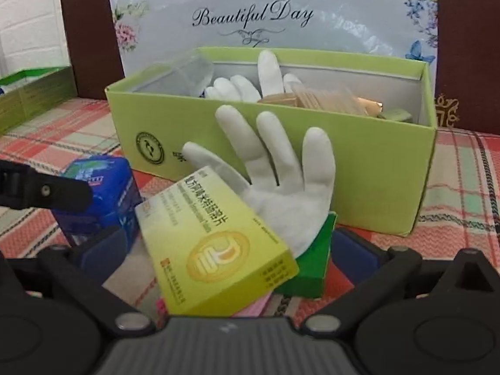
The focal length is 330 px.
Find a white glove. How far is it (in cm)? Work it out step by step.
Position in the image: (293, 202)
Edges: (217, 110), (329, 211)
Size in the image = sqrt((329 - 217)**2 + (211 - 110)**2) = 151 px
Real size ~ 9.9 cm
Distance from the camera = focal length * real size / size in the image = 330 * 9.9 / 151 = 21.6 cm
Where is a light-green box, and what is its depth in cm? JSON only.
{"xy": [383, 159], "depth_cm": 17.8}
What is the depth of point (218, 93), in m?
0.34
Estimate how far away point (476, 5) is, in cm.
26.0
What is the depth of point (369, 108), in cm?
24.9
